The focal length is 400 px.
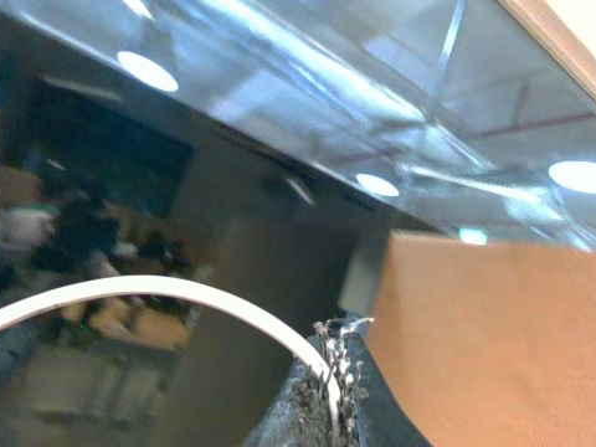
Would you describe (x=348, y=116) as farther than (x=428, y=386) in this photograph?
Yes

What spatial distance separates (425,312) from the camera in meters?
0.510

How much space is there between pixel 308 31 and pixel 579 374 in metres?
0.668

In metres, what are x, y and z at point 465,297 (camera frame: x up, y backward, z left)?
(-0.088, -0.467, -0.199)

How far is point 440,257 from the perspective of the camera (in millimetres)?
518

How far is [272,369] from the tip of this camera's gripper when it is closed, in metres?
0.532

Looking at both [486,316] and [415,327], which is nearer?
[486,316]

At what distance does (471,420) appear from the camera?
1.368 ft

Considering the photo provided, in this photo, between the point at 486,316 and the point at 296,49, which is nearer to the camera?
the point at 486,316

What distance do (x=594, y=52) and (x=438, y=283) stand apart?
44.8 cm

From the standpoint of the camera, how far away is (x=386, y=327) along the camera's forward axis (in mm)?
560

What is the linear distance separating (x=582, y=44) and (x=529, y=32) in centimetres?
8.4

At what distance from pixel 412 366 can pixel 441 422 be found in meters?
0.074

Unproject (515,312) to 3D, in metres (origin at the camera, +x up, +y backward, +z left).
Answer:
(-0.094, -0.410, -0.231)

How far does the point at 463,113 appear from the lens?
80.0 cm

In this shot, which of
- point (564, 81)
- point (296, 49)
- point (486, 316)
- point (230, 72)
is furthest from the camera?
point (230, 72)

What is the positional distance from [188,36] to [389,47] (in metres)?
0.398

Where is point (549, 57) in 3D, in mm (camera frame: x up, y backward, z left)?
(267, -616, -405)

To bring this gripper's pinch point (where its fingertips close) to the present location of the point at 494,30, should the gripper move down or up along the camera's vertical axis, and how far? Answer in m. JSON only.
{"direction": "up", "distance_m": 0.339}

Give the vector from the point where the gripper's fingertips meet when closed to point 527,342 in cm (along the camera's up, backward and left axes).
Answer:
(-8.6, -29.6, -22.6)

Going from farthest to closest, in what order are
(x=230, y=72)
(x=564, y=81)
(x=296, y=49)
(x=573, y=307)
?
(x=230, y=72)
(x=296, y=49)
(x=564, y=81)
(x=573, y=307)

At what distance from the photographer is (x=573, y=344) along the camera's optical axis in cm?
35.4

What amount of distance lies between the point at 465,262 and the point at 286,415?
18.56 inches

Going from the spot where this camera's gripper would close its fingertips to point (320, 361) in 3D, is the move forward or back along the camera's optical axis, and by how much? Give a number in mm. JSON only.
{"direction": "back", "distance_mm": 19}

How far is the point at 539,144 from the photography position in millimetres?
803

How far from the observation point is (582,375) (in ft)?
1.116

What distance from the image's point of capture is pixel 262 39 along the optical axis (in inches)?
30.53
